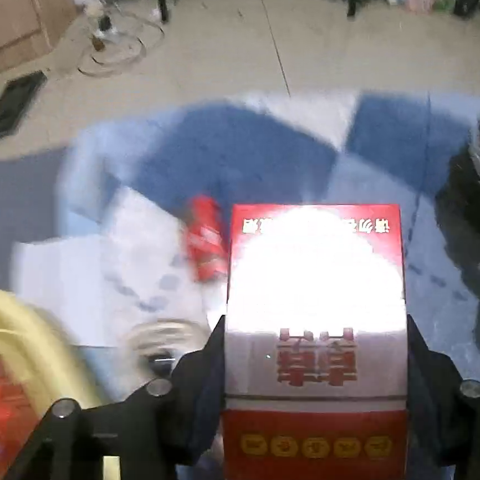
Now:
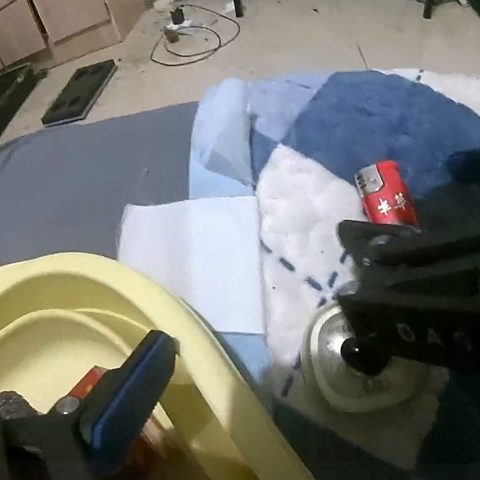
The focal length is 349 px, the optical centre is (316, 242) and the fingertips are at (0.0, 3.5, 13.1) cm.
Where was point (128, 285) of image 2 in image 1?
[13, 311]
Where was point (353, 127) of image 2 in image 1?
[187, 164]
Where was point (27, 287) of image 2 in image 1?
out of view
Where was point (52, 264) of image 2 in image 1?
out of view
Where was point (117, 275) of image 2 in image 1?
[6, 303]
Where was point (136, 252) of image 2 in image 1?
[23, 281]
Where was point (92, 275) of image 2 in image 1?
out of view
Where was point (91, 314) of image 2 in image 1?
out of view
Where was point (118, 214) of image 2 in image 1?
[9, 250]
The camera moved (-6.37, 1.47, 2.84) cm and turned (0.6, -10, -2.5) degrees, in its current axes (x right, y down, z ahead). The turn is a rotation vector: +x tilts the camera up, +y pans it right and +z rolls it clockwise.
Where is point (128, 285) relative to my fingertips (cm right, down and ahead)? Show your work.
Same point in image 1: (13, 311)
Lens distortion: too large to triangulate
Depth by eye ≈ 12.4 cm
Right of the camera ≈ -7.5 cm
Down from the camera ≈ 1.7 cm
From the fingertips = (right, down, depth) - fingertips = (-7.5, 1.7, 12.4) - (0.0, 3.5, 13.1) = (-7.5, -1.8, -0.7) cm
Is that point where the fingertips would close? no
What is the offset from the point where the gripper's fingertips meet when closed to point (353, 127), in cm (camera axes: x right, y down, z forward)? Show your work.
Same point in image 1: (187, 164)
Lens distortion: too large to triangulate
Depth by eye ≈ 18.9 cm
Right of the camera ≈ 2.1 cm
Down from the camera ≈ -6.5 cm
From the fingertips = (right, down, depth) - fingertips = (2.1, -6.5, 18.9) - (0.0, 3.5, 13.1) = (2.1, -10.0, 5.8) cm
Is that point where the fingertips would close? no
